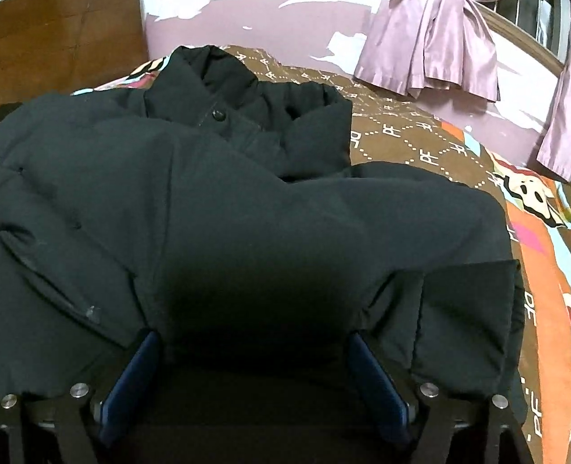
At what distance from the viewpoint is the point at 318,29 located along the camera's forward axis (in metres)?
0.796

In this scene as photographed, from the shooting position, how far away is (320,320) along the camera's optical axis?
4.06 inches

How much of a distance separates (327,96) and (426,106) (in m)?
0.789

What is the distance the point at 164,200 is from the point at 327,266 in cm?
7.0

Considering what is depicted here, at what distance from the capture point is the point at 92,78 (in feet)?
2.510

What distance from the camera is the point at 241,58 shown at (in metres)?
0.636

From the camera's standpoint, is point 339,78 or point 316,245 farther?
point 339,78

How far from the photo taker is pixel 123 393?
0.060 m

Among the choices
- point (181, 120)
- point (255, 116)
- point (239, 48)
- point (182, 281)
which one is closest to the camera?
point (182, 281)

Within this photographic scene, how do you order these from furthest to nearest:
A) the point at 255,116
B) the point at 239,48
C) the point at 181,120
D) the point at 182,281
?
1. the point at 239,48
2. the point at 255,116
3. the point at 181,120
4. the point at 182,281

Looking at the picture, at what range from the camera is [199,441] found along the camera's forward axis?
5.5 cm

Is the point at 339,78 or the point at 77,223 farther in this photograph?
the point at 339,78

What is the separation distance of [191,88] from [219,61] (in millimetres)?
55

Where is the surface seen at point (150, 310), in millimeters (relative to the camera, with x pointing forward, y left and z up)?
(100, 55, -32)

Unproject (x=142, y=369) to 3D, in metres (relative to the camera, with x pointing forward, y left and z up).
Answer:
(0.075, 0.048, -0.046)

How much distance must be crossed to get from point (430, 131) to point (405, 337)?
0.361m

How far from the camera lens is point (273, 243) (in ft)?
0.336

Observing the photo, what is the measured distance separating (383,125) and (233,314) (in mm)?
363

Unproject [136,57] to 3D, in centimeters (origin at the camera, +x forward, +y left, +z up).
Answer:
(93.4, 63.6, 82.5)

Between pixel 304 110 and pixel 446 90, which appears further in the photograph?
pixel 446 90

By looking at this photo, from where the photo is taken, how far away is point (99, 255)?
102 mm

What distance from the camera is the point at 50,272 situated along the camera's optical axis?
9.4cm

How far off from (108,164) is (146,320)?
0.073 meters
